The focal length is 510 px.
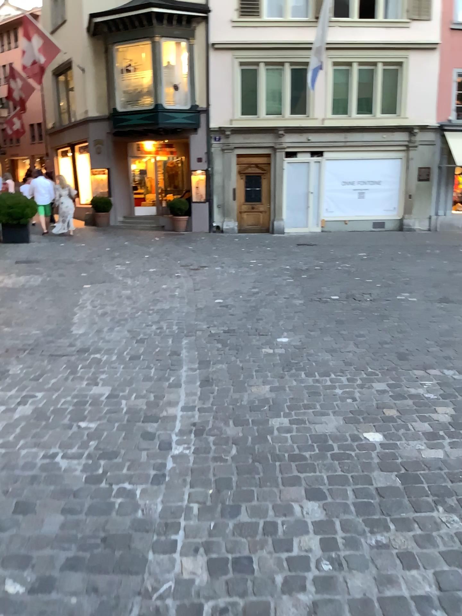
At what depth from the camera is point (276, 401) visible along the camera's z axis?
10.3 feet

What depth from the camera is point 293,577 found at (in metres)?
1.71

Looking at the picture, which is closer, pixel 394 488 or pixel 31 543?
pixel 31 543

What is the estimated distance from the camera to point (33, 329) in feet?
15.2

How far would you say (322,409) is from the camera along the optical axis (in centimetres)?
302

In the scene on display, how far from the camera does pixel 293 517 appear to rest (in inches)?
80.4

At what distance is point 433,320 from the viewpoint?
15.7 ft

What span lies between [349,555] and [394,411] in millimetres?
1273

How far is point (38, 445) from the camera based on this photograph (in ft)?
8.61

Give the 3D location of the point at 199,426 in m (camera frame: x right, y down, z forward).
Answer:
(-0.17, 0.70, 2.86)

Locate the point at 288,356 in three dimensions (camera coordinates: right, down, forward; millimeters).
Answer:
(455, 425, 3975)

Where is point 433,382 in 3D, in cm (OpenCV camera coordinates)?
(133, 53, 337)

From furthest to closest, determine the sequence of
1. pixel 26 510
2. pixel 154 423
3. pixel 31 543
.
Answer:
pixel 154 423
pixel 26 510
pixel 31 543

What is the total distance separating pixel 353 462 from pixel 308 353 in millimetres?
1618

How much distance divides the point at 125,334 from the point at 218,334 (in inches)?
32.6

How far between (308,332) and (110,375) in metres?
1.82

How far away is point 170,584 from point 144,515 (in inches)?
16.5

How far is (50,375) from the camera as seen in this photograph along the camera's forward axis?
3568mm

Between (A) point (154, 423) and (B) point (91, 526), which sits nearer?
(B) point (91, 526)

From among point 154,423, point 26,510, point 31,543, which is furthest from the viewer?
point 154,423

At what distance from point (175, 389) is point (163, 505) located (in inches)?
49.5

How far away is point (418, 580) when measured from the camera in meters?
1.70

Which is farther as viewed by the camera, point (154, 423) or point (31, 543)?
point (154, 423)
